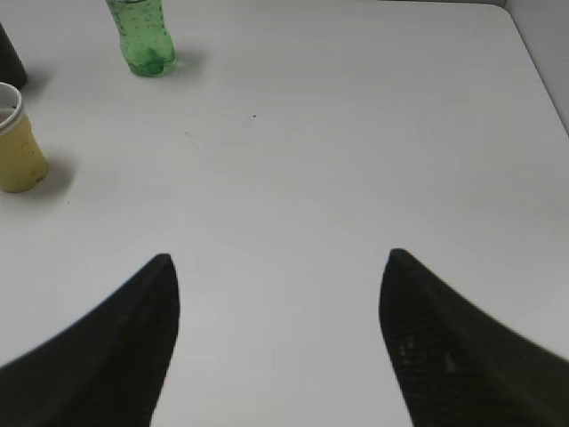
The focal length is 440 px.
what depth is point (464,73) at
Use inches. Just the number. 20.6
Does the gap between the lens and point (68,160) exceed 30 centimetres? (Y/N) Y
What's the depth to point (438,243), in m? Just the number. 0.381
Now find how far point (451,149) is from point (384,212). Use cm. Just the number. 11.1
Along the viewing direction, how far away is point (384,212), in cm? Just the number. 40.2
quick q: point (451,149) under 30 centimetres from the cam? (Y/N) N
